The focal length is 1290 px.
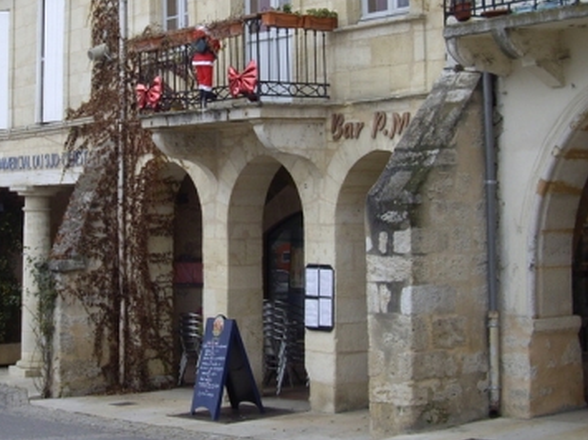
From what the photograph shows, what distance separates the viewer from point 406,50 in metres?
12.9

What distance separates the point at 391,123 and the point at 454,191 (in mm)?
1513

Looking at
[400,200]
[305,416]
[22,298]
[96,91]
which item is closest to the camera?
[400,200]

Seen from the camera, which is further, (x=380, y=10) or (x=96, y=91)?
(x=96, y=91)

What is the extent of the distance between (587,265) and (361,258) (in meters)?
5.29

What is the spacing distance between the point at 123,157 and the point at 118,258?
133 cm

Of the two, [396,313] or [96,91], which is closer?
[396,313]

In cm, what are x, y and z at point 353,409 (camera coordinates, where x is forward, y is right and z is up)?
(1430, 64, -205)

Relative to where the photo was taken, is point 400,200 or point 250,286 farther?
point 250,286

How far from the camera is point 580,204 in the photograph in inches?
523

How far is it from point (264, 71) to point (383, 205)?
3144mm

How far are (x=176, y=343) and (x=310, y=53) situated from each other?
17.7ft

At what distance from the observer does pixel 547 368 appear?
39.4ft

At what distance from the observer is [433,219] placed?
38.1ft

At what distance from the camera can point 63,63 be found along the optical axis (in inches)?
737

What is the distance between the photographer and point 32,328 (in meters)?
18.9

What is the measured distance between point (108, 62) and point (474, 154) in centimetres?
679

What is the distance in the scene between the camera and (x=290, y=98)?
13604 millimetres

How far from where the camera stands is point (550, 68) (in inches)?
445

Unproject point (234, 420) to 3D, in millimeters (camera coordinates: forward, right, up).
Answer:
(13737, -633, -2113)

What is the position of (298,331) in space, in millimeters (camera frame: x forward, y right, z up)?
(16896, 57, -1441)

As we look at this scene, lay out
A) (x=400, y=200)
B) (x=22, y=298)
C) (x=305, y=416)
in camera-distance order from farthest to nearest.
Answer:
(x=22, y=298), (x=305, y=416), (x=400, y=200)

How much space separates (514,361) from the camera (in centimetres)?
1193
